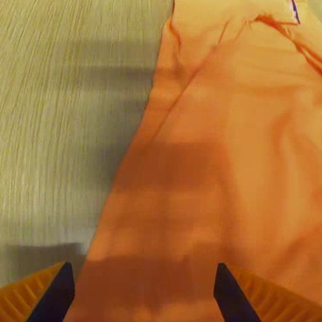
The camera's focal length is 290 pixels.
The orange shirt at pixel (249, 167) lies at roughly 220 mm from the camera.
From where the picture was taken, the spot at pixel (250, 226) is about 203 mm away.
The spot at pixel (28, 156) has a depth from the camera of 204 mm.
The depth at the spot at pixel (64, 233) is 191 mm.
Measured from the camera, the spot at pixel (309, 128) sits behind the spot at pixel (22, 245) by 60 mm.
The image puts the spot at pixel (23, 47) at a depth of 237 mm.
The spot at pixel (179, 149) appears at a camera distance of 218 mm.
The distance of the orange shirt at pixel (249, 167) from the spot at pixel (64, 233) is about 156 mm.
